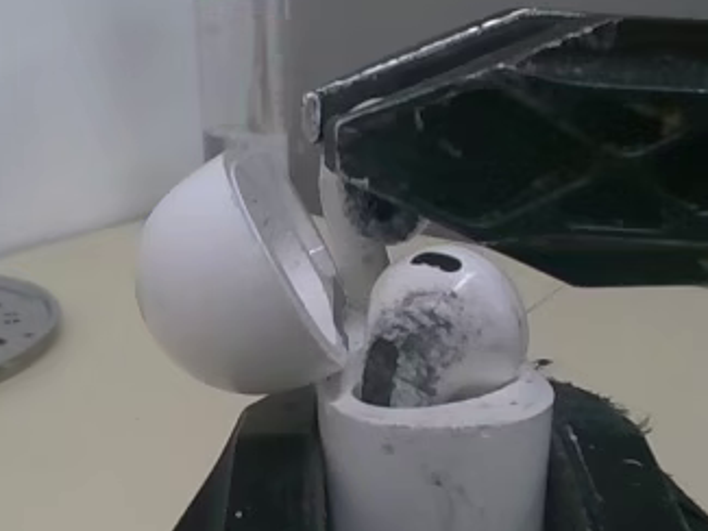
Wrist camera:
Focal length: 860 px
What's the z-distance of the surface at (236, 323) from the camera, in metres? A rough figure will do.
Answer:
0.07
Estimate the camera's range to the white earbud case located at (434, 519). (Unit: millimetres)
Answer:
68
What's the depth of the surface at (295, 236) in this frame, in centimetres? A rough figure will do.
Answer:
8
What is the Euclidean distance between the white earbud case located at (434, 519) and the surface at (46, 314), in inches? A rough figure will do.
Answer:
22
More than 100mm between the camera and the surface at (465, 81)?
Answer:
No.
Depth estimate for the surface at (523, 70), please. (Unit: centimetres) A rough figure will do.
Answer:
8
